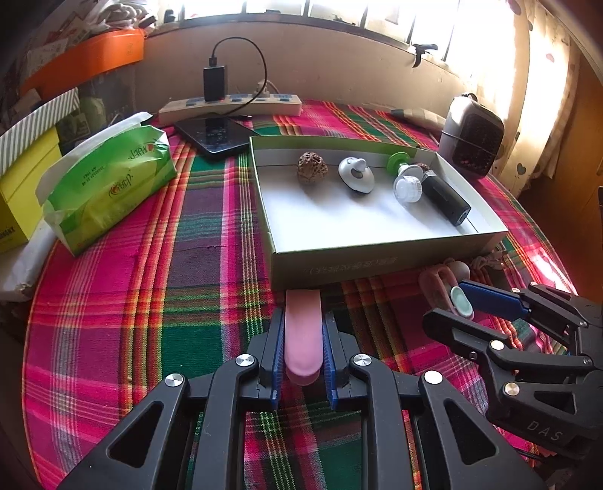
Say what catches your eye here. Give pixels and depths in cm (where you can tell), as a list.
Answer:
- flat pink case (302, 332): 10.1 cm
- yellow box (23, 189)
- green box (377, 260): 13.7 cm
- green tissue pack (109, 185): 13.9 cm
- small heater (471, 140): 25.5 cm
- power strip (230, 107): 31.7 cm

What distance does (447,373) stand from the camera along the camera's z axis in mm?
115

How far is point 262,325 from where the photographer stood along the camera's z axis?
0.125m

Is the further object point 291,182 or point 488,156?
point 488,156

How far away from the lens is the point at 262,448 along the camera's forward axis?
3.28 inches

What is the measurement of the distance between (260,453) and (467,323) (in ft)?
0.399

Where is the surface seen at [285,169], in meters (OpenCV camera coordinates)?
(-0.016, -0.088, 0.222)

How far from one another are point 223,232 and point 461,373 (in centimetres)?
19.8

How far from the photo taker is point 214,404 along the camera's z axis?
0.183ft

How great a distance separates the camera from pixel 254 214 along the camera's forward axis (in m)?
0.179

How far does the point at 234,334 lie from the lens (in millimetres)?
120

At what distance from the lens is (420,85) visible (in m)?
0.454

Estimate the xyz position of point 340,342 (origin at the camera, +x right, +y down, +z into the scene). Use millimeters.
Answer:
(16, 35, 90)

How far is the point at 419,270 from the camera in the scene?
0.537 ft

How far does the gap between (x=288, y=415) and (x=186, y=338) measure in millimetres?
69

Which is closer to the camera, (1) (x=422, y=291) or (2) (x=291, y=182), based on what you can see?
(1) (x=422, y=291)

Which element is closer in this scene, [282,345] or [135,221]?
[282,345]

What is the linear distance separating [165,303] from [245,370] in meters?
0.082
